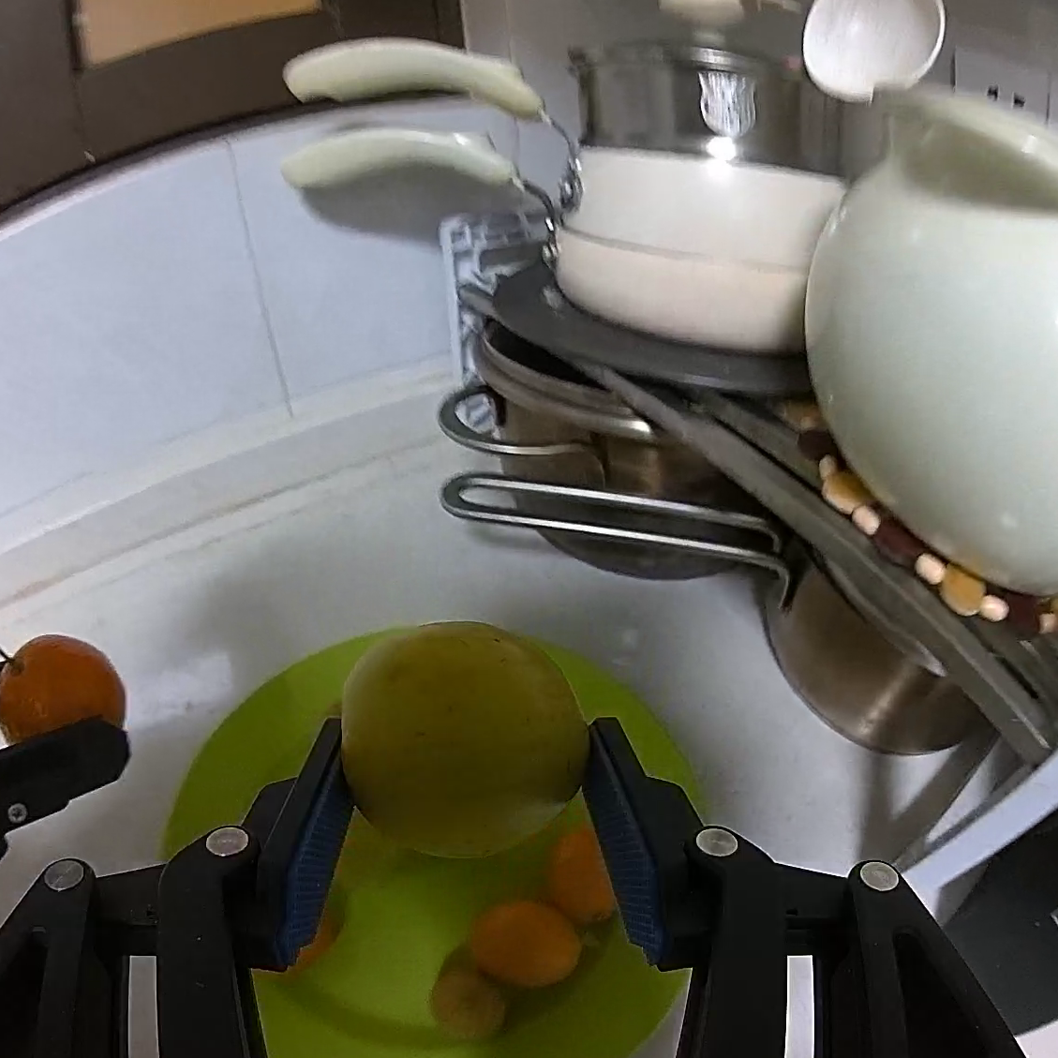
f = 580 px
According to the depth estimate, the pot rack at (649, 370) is 21.5 cm from the camera.
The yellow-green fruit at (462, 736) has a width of 4.6 cm.
